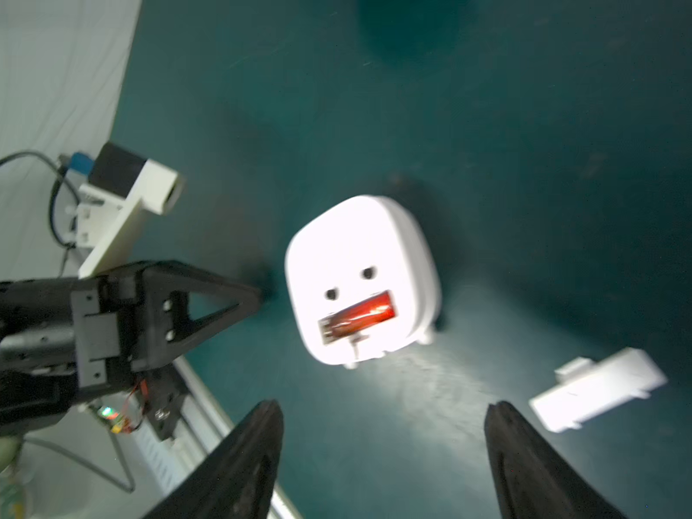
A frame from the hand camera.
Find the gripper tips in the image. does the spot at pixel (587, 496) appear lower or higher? Lower
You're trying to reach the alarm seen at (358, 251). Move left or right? Left
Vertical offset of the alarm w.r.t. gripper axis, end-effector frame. Up 0.010 m
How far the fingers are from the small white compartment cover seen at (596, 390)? 0.125 m
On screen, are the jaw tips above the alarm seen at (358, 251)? No
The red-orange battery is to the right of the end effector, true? No
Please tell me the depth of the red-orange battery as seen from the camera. 0.176 m
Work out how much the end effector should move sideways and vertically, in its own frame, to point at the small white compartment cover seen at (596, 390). Right 0.110 m, then down 0.038 m
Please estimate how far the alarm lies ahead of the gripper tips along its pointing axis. 0.098 m
